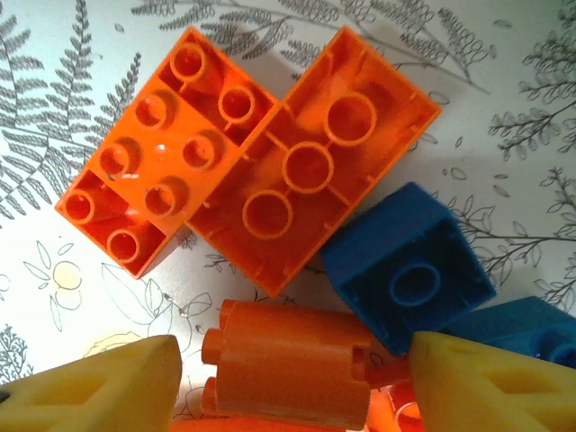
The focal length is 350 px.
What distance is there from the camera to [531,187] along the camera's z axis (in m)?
0.106

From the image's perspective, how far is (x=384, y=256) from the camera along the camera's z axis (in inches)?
3.43

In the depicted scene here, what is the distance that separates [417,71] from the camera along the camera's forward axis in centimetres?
10.5

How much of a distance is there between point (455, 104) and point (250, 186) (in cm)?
6.6

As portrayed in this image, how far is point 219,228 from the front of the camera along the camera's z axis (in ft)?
0.319

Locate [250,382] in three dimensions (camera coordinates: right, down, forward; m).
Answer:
(-0.010, 0.042, 0.087)

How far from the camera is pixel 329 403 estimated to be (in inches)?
3.38

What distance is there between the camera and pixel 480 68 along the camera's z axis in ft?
0.340

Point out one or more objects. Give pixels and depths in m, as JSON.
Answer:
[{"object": "blue lego", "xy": [409, 270], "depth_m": 0.093}, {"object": "red-orange lego", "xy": [288, 360], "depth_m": 0.087}]

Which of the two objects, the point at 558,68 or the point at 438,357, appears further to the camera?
the point at 558,68

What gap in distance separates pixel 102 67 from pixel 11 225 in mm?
63

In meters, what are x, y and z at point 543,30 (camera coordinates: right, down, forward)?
(0.073, -0.054, 0.101)

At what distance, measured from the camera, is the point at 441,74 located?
105 millimetres

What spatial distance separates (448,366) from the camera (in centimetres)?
7.3

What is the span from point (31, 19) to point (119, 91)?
0.119 ft

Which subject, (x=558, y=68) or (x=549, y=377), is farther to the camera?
(x=558, y=68)

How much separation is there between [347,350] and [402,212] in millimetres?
39
